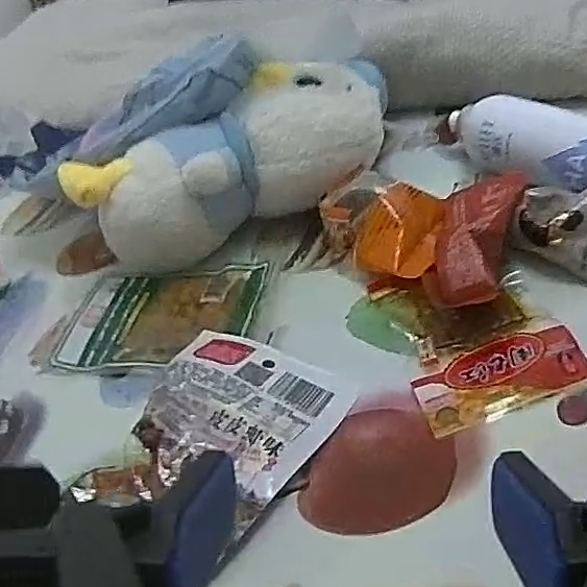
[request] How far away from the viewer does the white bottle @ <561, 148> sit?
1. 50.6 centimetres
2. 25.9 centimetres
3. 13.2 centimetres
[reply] 1
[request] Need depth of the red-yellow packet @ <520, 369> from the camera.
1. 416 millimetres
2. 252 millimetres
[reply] 1
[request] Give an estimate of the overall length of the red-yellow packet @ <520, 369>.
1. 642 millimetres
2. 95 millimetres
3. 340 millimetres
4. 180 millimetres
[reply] 2
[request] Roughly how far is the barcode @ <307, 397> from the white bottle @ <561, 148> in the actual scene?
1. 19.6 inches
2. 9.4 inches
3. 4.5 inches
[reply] 2
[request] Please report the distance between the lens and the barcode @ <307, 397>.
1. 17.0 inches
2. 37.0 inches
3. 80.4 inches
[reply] 1
